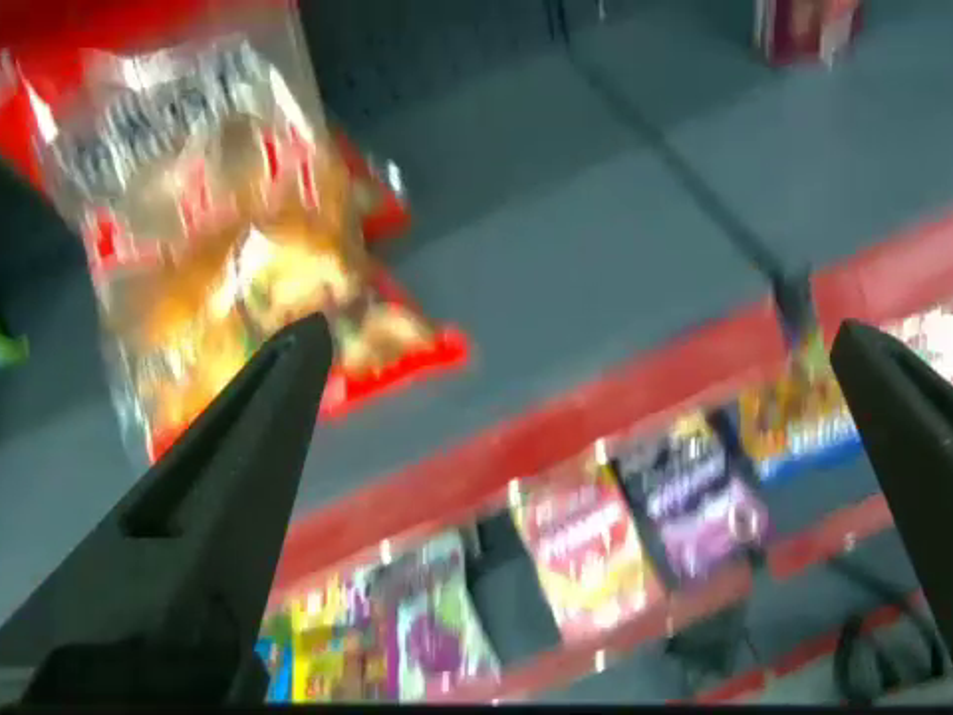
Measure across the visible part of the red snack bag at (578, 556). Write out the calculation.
True span ≈ 10.9 cm
Opposite edges: (538, 573), (635, 533)
Span in pixels = √((635 - 538)² + (573 - 533)²) = 105 px
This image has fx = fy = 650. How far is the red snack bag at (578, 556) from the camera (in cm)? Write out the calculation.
Distance = focal length · true span / span in pixels = 650 · 10.9 / 105 = 67.5 cm
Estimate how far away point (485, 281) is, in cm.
36.8
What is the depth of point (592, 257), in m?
0.359
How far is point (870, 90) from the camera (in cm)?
37.6
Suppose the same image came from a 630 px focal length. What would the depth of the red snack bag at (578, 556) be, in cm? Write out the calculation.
Distance = focal length · true span / span in pixels = 630 · 10.9 / 105 = 65.4 cm
